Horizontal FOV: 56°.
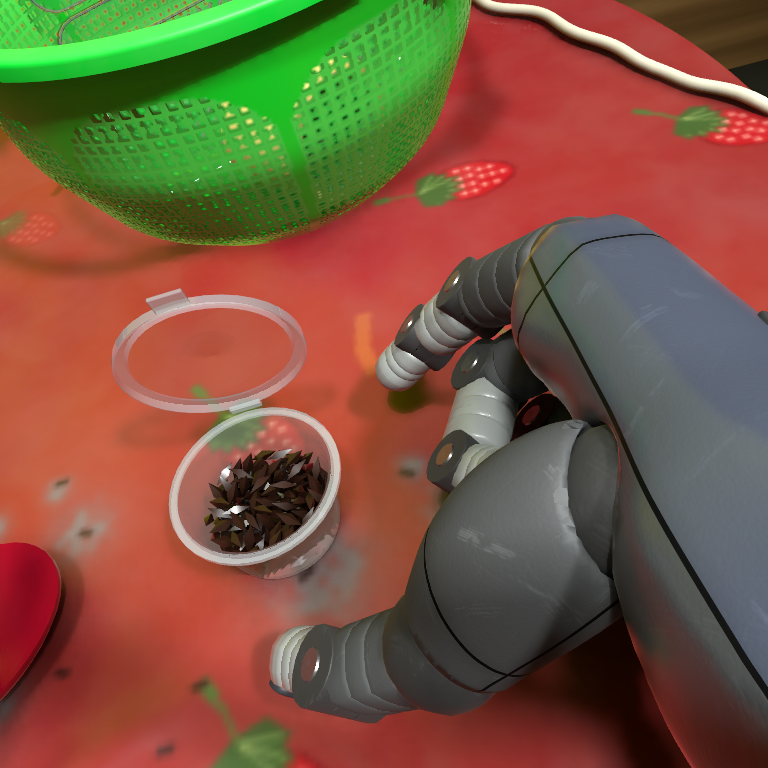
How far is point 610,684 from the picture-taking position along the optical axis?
0.586 feet

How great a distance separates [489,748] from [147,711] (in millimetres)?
93

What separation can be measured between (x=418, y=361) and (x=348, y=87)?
0.095 meters

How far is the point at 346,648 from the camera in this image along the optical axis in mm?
139

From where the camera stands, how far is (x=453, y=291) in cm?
17.9

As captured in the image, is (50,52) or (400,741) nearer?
(400,741)

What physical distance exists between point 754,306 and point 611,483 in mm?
179

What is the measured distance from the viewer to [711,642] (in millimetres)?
72

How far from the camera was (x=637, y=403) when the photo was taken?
9.4 centimetres

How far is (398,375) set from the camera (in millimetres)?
211

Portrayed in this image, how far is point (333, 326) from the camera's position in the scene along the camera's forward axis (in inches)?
10.89

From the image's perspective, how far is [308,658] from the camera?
5.92 inches

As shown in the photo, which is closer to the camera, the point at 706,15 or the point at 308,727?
the point at 308,727

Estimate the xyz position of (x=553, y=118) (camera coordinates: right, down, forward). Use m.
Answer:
(0.078, -0.121, 0.329)

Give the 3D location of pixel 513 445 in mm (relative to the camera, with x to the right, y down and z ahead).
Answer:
(19, 9, 107)

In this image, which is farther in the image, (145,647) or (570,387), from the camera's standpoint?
(145,647)

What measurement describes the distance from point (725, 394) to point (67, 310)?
0.296 m

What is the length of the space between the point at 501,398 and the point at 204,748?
0.120m

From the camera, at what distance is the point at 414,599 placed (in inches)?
4.59

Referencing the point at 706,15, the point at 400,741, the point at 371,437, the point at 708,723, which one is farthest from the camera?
the point at 706,15

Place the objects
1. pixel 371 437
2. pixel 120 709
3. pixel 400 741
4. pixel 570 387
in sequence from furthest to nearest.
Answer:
1. pixel 371 437
2. pixel 120 709
3. pixel 400 741
4. pixel 570 387

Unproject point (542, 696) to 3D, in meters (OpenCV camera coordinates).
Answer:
(0.040, 0.078, 0.180)

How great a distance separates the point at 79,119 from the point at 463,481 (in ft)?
0.605
